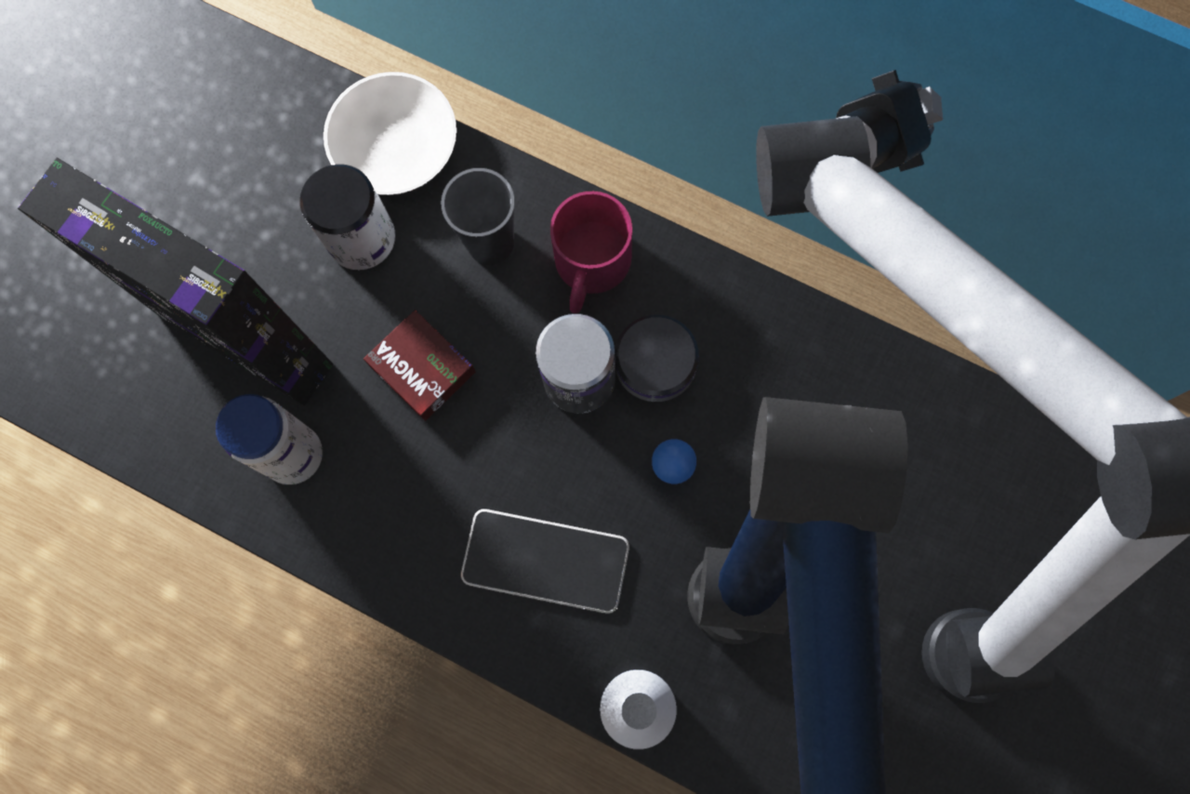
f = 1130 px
<question>So how far away from us is the spot at [516, 452] in this picture?</question>
<answer>115.5 centimetres.</answer>
<question>Guess how far the bottle at pixel [638, 709] is from the lens.</question>
<answer>96.0 centimetres.</answer>
<question>Tell which is farther away: the spot at [141, 289] or the cup at pixel [481, 213].</question>
<answer>The cup at pixel [481, 213].</answer>
<question>Given the spot at [279, 570] and the box at pixel [419, 364], return the one farther from the camera.</question>
<answer>The spot at [279, 570].</answer>
